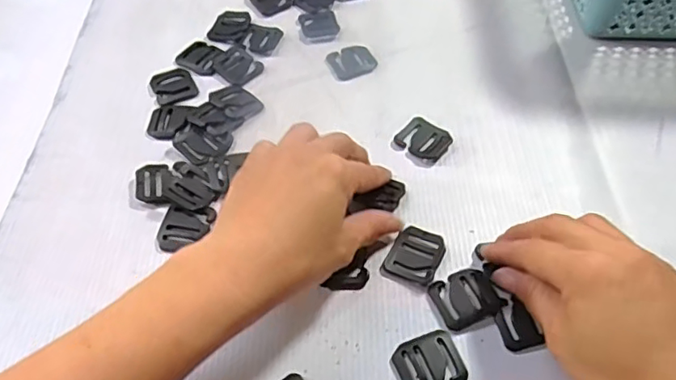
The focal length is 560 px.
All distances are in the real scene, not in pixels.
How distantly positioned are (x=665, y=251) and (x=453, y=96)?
17.5 centimetres

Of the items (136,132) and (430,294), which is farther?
(136,132)

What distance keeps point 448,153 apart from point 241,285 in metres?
0.196

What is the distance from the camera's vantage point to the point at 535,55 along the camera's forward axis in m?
0.447

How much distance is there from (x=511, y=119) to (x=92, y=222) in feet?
0.965

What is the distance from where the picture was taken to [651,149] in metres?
0.392

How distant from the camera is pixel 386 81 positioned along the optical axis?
1.409ft

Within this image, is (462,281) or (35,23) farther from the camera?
(35,23)

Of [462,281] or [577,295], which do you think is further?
[462,281]

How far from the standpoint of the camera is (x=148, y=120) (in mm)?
402

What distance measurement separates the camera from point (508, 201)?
0.364 meters

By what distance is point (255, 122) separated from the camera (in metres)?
0.402

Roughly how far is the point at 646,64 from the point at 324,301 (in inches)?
12.79

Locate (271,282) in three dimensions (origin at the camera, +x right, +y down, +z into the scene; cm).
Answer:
(-3.0, 4.2, 25.5)

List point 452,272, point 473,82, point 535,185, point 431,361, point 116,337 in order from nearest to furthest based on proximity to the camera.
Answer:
point 116,337 → point 431,361 → point 452,272 → point 535,185 → point 473,82

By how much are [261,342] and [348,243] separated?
0.073 m

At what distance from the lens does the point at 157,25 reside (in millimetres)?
470

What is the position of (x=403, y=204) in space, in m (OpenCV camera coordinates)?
(0.042, 0.010, 0.364)

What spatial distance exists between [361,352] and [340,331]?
0.017 metres

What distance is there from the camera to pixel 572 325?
0.255 metres

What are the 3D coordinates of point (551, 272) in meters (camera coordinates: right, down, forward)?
(0.103, 0.040, 0.270)

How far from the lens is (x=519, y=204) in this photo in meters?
0.362

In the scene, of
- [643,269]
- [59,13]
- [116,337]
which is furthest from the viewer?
[59,13]
